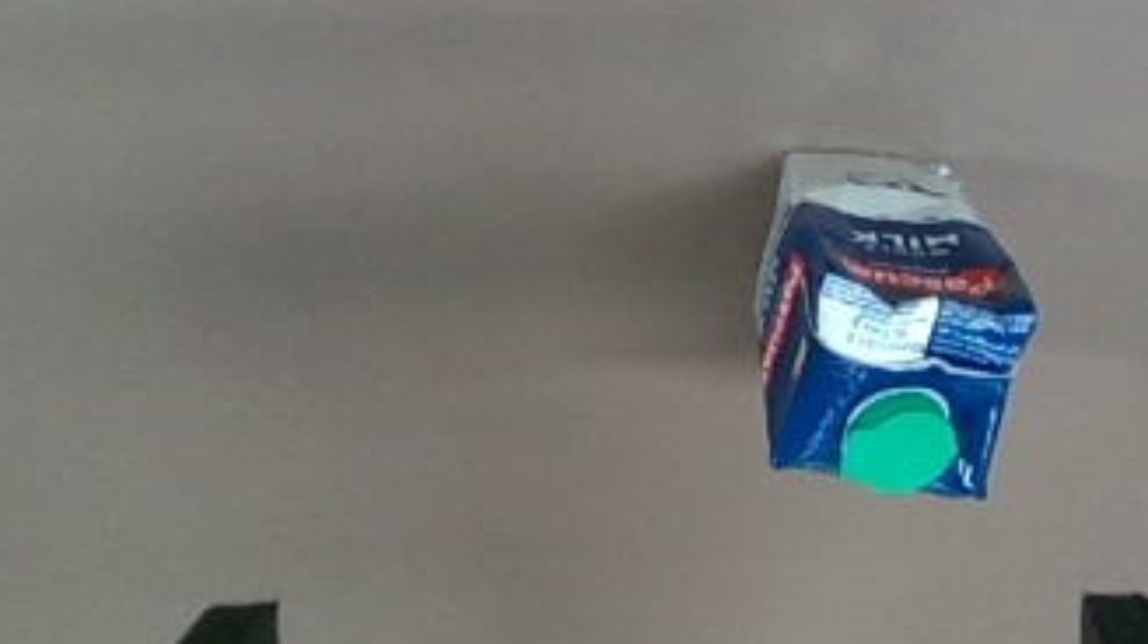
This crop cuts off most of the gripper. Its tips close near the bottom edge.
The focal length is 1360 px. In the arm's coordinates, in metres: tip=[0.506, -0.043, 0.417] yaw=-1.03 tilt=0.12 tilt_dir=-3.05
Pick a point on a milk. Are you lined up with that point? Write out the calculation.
Milk: at (887, 341)
Going straight down, the gripper lands at: (786, 49)
Gap right in the picture ≈ 0.034 m
Gap up in the picture ≈ -0.051 m
Picture right, in the arm's axes = (cos(yaw), sin(yaw)) = (cos(-1.03), sin(-1.03)) = (0.515, -0.857)
Picture up, in the arm's axes = (-sin(yaw), cos(yaw)) = (0.857, 0.515)
Move = gap right · picture right + gap up · picture up = 0.034 · (0.515, -0.857) + (-0.051) · (0.857, 0.515) = (-0.026, -0.055) m
New position = tip + move = (0.506, -0.043) + (-0.026, -0.055) = (0.480, -0.098) m
Length of the move = √((-0.026)² + (-0.055)²) = 0.061 m
Lined up (within 0.02 m)? 0.061 ≥ 0.02, so no
